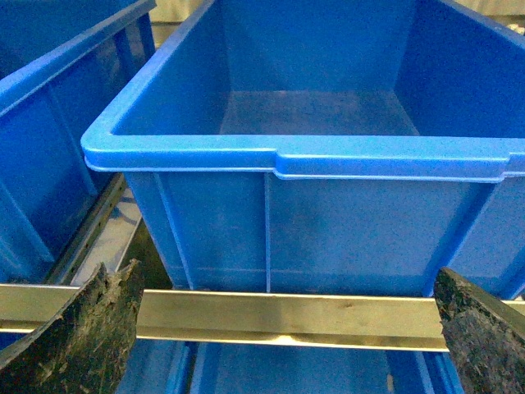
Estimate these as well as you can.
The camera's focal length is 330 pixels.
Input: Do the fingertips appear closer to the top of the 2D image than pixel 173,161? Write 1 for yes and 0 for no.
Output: 0
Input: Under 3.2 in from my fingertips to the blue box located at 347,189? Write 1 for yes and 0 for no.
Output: 0
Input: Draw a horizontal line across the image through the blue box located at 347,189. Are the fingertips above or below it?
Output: below
